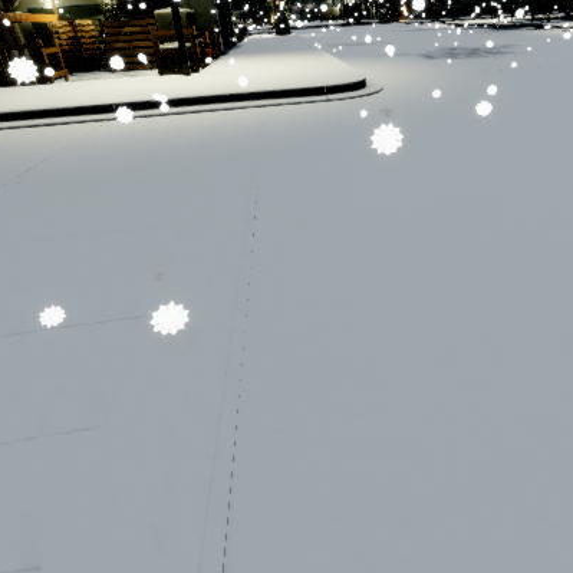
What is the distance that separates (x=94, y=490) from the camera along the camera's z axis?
201cm

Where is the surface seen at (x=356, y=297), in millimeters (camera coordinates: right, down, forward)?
(446, 57, 2837)

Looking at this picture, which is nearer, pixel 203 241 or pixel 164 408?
pixel 164 408

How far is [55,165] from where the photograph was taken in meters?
6.49

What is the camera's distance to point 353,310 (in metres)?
2.73

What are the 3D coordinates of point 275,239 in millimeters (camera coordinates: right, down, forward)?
(-74, -400, 3712)

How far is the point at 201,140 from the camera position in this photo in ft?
22.8

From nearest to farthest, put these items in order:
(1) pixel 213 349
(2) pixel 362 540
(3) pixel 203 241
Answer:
1. (2) pixel 362 540
2. (1) pixel 213 349
3. (3) pixel 203 241

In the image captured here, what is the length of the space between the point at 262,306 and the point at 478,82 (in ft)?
30.7

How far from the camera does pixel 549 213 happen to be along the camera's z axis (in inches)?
136

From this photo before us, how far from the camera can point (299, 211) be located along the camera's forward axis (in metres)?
4.12

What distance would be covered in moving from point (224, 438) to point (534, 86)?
9.61 metres

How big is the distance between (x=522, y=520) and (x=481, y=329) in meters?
1.02

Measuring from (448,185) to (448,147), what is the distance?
55.9 inches

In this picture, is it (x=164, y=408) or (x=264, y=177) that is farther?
(x=264, y=177)

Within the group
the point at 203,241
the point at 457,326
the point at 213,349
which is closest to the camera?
the point at 457,326

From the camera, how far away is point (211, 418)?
221 cm

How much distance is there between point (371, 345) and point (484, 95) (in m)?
7.73

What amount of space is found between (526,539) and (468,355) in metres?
0.88

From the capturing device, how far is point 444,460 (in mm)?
1835

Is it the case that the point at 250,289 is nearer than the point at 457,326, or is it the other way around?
the point at 457,326

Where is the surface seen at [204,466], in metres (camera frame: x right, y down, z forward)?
(-0.30, 0.68, 2.01)

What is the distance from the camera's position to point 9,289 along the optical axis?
139 inches
